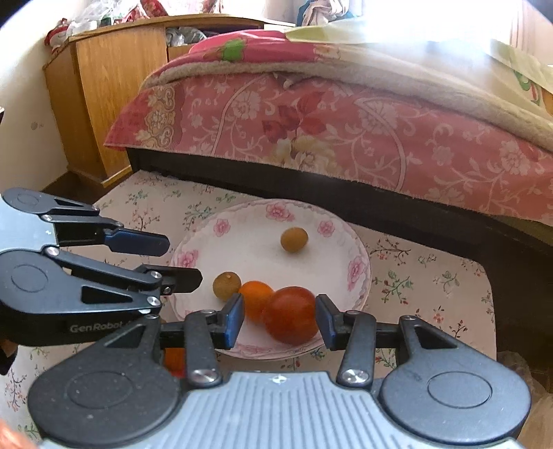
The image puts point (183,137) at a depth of 14.0 inches.
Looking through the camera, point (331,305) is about 4.7 inches away.
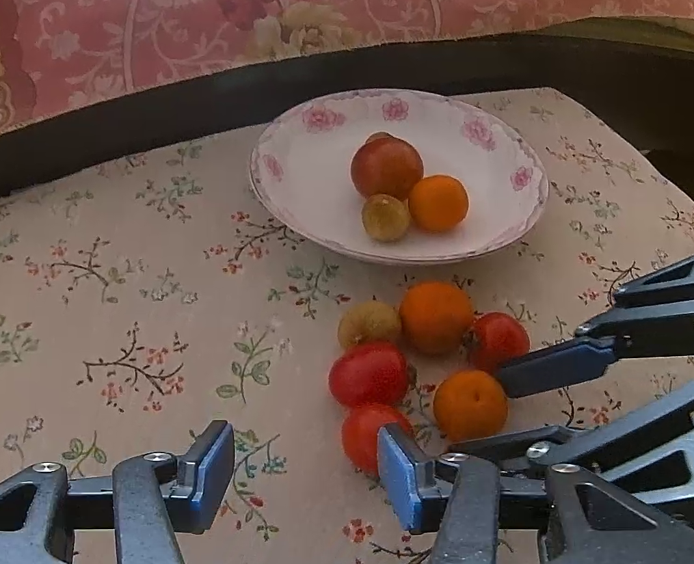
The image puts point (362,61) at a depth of 15.1 inches.
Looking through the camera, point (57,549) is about 2.4 inches away.
